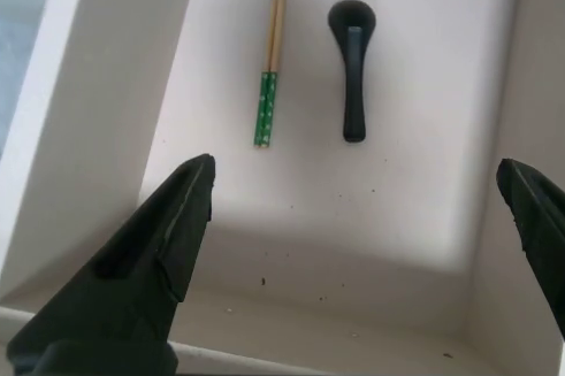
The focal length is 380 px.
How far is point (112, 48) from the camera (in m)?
0.265
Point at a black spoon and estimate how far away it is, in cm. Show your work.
Position in the image: (351, 17)
Edges: (352, 0), (352, 142)
Span in pixels = 142 - 0 = 142 px
True span ≈ 13.8 cm
Distance = focal length · true span / span in pixels = 380 · 13.8 / 142 = 36.9 cm
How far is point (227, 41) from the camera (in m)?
0.364
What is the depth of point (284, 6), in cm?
36.9
